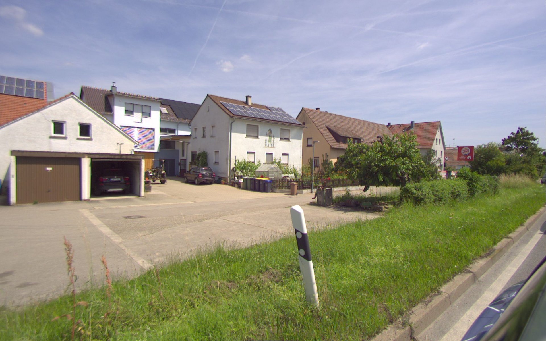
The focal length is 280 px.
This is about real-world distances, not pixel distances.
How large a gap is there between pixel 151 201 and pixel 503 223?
15483mm

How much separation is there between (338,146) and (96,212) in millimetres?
32121

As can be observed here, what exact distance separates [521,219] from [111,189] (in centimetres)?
1844

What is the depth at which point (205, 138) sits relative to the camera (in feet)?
103

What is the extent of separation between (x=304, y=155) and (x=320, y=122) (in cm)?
536

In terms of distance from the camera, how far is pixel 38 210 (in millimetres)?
12338

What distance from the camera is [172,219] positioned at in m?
10.9

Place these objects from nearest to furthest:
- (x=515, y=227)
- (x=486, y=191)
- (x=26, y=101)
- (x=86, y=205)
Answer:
(x=515, y=227) → (x=86, y=205) → (x=486, y=191) → (x=26, y=101)

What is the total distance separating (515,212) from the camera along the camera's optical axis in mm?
8270

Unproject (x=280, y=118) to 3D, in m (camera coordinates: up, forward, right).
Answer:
(5.52, 32.94, 1.31)

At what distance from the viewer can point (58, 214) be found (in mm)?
11366

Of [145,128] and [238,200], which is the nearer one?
[238,200]

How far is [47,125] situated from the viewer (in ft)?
61.4

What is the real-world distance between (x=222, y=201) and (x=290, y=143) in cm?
1784

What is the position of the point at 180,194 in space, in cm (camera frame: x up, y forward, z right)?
(-185, 1986, -626)

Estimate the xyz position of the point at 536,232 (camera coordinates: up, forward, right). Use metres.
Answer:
(-1.51, 6.82, 6.45)

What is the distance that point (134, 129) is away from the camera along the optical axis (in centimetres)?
3321

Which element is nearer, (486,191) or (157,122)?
(486,191)

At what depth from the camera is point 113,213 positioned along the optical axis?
474 inches

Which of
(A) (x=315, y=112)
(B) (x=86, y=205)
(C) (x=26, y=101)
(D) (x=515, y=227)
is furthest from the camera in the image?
(A) (x=315, y=112)

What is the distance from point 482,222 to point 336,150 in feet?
110

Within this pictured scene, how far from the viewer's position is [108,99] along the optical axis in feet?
110

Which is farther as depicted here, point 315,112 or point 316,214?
point 315,112
